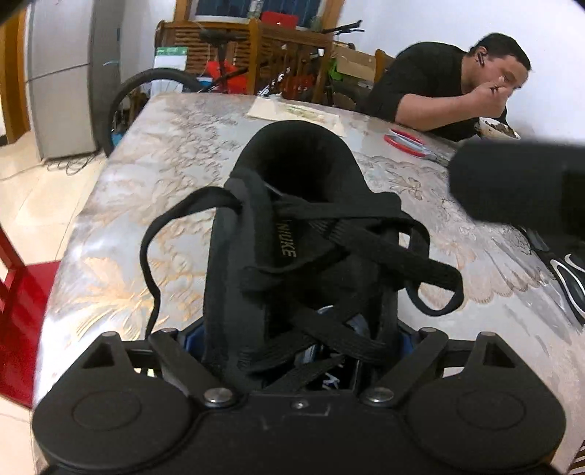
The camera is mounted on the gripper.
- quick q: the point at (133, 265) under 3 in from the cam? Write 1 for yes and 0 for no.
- 0
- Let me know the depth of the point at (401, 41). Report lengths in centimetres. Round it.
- Around 133 cm
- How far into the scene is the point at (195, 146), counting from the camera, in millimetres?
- Around 309 mm
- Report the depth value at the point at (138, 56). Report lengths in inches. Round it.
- Around 54 in
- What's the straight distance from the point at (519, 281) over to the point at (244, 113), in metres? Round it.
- Around 0.50 m
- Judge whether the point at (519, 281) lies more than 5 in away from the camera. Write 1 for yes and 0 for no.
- 1
